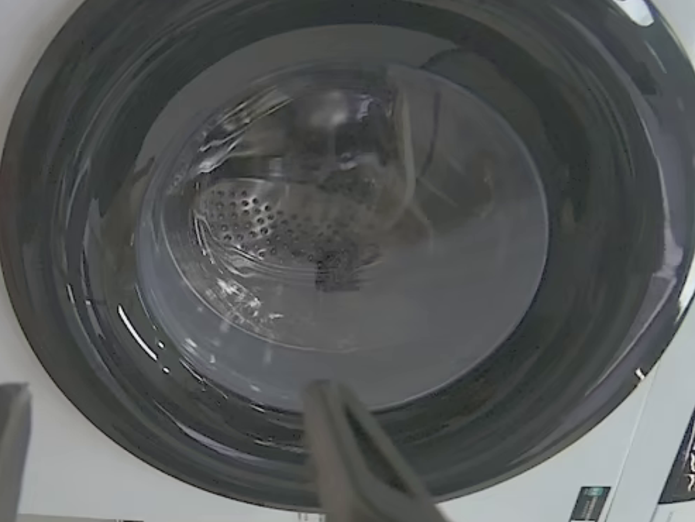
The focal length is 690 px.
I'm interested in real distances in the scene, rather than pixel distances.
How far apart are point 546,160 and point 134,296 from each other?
0.314 metres

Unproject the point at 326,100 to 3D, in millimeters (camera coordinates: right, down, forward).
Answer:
(-17, -112, 501)

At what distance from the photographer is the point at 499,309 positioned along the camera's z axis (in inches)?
22.61

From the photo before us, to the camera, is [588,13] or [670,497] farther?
[670,497]

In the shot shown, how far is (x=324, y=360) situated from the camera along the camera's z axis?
610 mm

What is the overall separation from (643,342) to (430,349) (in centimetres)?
14.8

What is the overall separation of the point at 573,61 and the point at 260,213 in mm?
231

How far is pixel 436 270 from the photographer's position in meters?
0.571

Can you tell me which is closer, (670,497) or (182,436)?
(182,436)

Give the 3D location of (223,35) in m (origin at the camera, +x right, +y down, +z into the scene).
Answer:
(-0.079, -0.143, 0.439)

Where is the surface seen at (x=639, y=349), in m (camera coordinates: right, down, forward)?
(0.202, 0.064, 0.551)

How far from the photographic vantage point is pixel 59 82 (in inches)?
16.85

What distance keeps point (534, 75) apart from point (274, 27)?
0.163 meters

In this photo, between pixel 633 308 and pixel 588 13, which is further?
pixel 633 308

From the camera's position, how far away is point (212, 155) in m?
0.513

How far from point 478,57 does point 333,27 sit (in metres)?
0.091

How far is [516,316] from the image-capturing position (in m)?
0.573

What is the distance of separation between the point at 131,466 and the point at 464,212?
0.373m

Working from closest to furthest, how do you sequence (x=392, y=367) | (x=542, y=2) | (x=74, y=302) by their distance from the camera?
(x=542, y=2) < (x=74, y=302) < (x=392, y=367)

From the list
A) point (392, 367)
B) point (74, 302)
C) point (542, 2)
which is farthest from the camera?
point (392, 367)

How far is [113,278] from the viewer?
0.522 metres

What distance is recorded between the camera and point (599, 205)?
51.2 centimetres

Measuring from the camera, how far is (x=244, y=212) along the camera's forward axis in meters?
0.544
